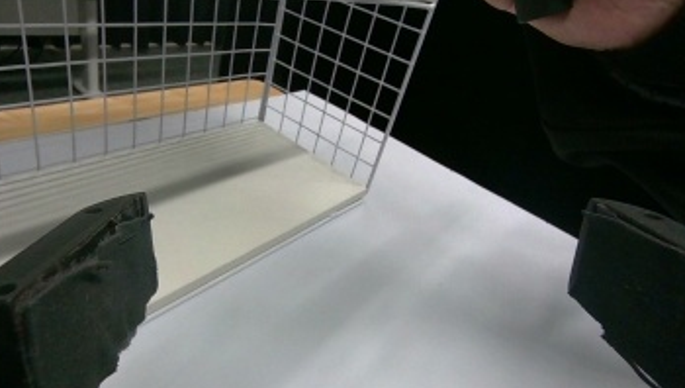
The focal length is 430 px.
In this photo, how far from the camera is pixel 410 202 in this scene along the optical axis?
1.487ft

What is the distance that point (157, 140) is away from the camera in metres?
0.391

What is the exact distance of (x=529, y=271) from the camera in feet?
1.333

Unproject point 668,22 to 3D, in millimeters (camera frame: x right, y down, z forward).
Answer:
(138, -73, 185)

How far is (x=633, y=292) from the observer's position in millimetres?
76

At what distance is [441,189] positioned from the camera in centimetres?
49.9

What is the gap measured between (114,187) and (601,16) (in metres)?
0.326

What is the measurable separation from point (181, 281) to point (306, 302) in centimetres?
8.6

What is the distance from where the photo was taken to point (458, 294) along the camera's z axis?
1.145ft

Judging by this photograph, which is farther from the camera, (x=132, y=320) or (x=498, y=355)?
(x=498, y=355)

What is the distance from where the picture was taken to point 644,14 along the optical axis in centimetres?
18.6

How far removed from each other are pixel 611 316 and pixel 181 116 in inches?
18.46

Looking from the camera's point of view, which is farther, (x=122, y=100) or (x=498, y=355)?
(x=122, y=100)

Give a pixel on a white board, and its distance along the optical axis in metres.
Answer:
(231, 204), 0.343 metres

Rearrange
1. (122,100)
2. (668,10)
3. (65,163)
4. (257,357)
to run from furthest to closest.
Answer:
1. (122,100)
2. (65,163)
3. (257,357)
4. (668,10)

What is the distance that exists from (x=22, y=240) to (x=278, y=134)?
0.269m

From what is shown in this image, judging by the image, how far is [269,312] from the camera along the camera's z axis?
0.280m

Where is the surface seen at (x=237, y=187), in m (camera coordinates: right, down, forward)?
(-0.091, -0.006, 0.366)
